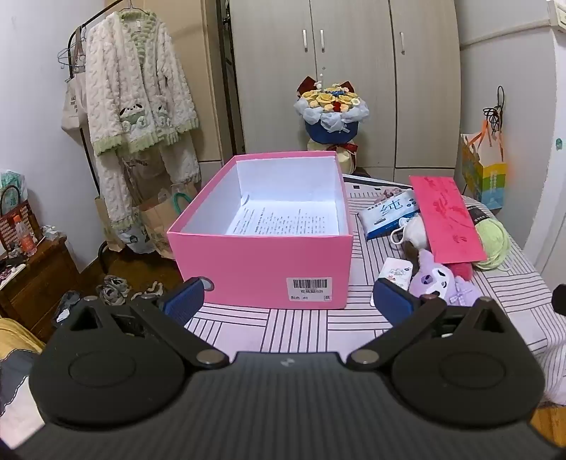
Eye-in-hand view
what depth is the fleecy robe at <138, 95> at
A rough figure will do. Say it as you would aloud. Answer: Eighty-seven centimetres
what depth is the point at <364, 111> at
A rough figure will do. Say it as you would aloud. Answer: Eighty-seven centimetres
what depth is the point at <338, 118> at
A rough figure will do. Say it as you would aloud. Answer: Eighty-four centimetres
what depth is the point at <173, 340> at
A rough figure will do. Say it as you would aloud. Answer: Six centimetres
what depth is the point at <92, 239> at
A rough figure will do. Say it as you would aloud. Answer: One hundred thirty-one centimetres
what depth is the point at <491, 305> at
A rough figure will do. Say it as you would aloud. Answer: Seven centimetres
